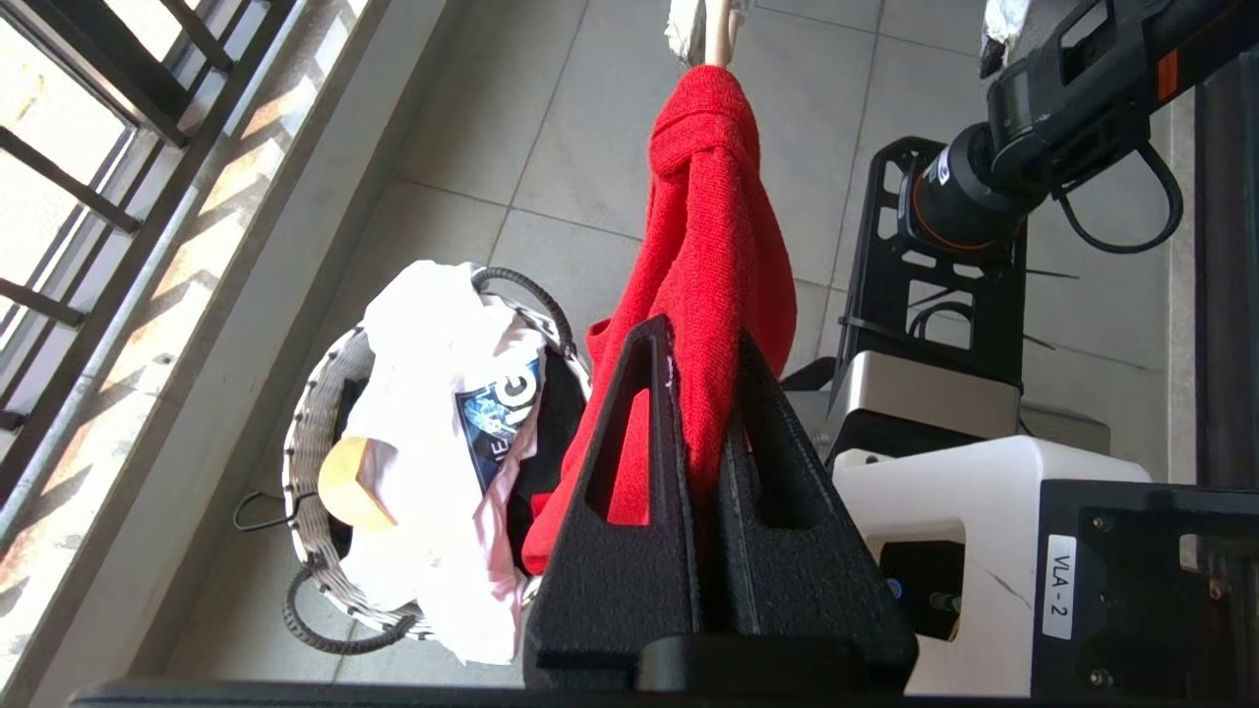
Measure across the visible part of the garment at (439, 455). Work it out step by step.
True size ≈ 39.3 cm
Opposite edges: (424, 614), (457, 266)
Size in the image = √((457 − 424)² + (614 − 266)²) = 350 px
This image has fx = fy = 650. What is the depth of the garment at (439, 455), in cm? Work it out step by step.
Depth = focal length × true size ÷ size in the image = 650 × 39.3 ÷ 350 = 73.0 cm
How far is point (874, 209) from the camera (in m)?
0.59
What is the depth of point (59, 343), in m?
0.76
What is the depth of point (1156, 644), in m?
0.25
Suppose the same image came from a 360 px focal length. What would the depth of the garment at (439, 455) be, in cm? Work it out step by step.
Depth = focal length × true size ÷ size in the image = 360 × 39.3 ÷ 350 = 40.4 cm
